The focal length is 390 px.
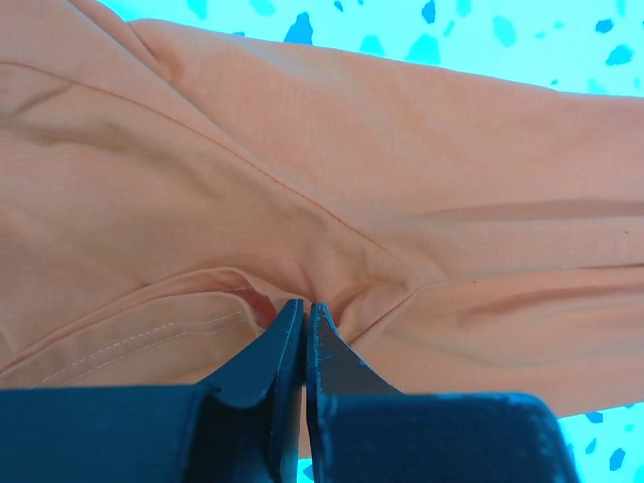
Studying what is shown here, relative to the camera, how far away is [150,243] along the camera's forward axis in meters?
0.174

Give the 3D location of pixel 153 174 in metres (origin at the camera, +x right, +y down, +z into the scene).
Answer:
(-0.076, -0.030, 0.169)

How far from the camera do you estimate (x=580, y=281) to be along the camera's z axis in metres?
0.232

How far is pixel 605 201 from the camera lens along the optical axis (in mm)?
229

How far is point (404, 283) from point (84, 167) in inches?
6.14

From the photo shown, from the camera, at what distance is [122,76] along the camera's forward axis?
156mm

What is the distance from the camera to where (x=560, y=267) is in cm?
22.6

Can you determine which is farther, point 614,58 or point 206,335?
point 614,58

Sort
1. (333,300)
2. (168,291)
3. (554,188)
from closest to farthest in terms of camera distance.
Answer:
(168,291) → (333,300) → (554,188)

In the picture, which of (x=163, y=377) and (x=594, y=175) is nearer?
(x=163, y=377)

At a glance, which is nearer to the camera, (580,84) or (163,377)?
(163,377)

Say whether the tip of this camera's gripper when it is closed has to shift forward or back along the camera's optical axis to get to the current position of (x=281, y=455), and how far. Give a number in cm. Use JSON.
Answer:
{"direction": "back", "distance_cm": 8.3}

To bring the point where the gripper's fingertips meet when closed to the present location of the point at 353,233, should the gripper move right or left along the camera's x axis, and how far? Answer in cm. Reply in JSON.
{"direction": "right", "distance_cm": 2.1}

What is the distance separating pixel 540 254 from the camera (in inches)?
8.62

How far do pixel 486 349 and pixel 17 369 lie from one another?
0.226m

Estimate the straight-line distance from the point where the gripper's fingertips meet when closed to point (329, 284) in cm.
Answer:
5.0

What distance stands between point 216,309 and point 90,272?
5.7 cm

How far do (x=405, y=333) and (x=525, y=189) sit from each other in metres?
0.106

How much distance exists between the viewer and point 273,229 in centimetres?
19.0

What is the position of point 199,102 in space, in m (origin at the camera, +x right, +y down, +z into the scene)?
(-0.058, -0.065, 0.177)

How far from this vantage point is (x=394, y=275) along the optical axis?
202 mm

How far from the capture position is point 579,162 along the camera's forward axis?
0.225 metres

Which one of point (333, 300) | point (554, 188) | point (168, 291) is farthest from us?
point (554, 188)

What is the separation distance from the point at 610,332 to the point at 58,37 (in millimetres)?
326

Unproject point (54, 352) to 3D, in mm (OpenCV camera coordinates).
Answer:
(-116, 46, 165)

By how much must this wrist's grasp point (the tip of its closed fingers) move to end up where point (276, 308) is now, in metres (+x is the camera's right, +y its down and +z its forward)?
(-0.017, 0.006, 0.041)

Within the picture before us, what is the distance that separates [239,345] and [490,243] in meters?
0.141
